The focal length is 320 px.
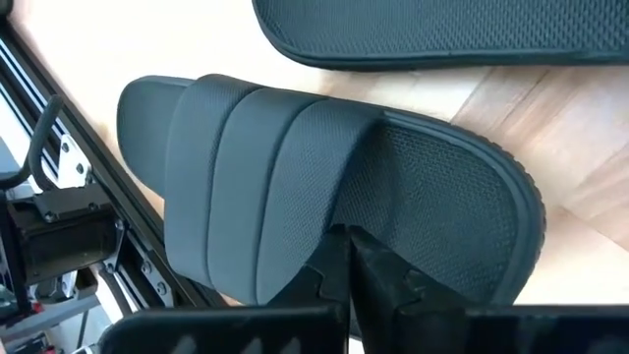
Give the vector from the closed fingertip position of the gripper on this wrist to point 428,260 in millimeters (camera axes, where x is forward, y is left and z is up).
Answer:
(6, -30, -10)

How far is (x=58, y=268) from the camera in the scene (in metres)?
0.227

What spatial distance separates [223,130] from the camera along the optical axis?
0.431 ft

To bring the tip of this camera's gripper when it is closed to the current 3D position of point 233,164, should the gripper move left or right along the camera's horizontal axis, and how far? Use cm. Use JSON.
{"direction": "left", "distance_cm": 4.4}

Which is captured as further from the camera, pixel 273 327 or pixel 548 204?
pixel 548 204

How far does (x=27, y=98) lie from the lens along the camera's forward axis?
34.2 centimetres

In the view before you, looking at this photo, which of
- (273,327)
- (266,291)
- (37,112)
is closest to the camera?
(273,327)

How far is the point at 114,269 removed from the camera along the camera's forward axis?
0.875 ft

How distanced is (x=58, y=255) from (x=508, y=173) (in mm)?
279

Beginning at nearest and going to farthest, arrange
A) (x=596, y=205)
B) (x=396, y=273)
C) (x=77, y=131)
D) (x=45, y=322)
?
(x=396, y=273) < (x=596, y=205) < (x=77, y=131) < (x=45, y=322)

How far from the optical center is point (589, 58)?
7.8 cm

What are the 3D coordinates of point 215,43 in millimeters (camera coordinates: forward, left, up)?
(188, 60, 81)

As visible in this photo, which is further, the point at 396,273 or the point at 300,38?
the point at 300,38

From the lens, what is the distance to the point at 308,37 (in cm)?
11.7

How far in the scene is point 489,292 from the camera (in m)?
0.104

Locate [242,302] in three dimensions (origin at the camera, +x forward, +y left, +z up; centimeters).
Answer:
(13.9, 3.3, -5.4)

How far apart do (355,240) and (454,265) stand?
44 millimetres

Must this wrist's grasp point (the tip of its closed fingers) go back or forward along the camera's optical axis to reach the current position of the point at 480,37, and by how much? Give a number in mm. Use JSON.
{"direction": "back", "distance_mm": 19}

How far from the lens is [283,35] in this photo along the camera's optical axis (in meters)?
0.122

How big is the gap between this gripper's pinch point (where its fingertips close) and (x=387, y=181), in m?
0.027

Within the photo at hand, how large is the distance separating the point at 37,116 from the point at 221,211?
333 mm

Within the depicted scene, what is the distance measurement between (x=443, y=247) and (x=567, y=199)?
0.144ft

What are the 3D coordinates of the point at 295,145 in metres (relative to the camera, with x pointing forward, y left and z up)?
(0.115, 0.008, 0.013)

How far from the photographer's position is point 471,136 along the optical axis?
10.5 centimetres

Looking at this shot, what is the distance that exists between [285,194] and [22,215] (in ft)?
0.662

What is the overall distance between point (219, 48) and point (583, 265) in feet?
0.653

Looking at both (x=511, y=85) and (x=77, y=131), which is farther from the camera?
(x=77, y=131)
